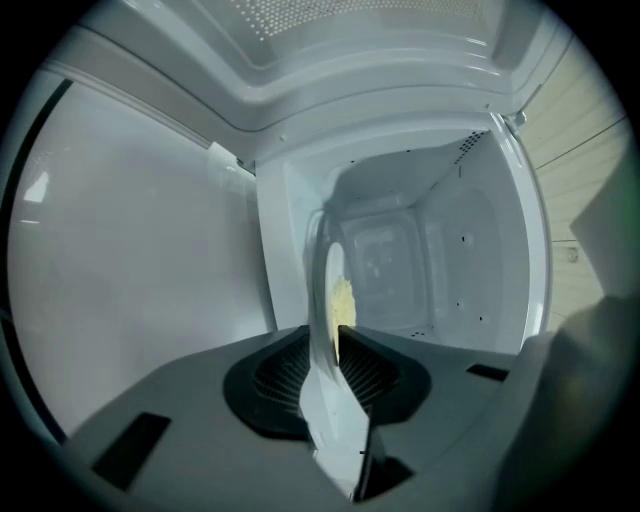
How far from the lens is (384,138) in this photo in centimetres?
8.7

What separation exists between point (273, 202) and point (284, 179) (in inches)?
0.77

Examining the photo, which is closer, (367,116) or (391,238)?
(367,116)

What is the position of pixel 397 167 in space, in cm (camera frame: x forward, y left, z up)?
(14.7, -8.7, 9.8)

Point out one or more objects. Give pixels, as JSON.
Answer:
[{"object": "plate", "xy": [320, 290]}]

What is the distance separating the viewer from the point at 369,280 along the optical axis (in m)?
0.339

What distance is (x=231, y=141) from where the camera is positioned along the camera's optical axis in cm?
7.7

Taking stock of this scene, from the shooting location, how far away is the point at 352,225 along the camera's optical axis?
0.332 m

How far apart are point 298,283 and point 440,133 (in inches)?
6.11

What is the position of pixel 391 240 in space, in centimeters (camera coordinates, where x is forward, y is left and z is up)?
(31.9, -15.8, 3.0)

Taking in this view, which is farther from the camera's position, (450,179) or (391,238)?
(391,238)

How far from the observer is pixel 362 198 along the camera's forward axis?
25.2 cm

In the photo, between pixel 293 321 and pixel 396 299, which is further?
pixel 396 299

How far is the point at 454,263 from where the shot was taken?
199 mm

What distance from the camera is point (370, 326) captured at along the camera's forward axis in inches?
13.11

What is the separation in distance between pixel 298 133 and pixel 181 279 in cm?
11.8

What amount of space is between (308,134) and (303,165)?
2.7 cm

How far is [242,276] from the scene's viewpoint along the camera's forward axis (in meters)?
0.116
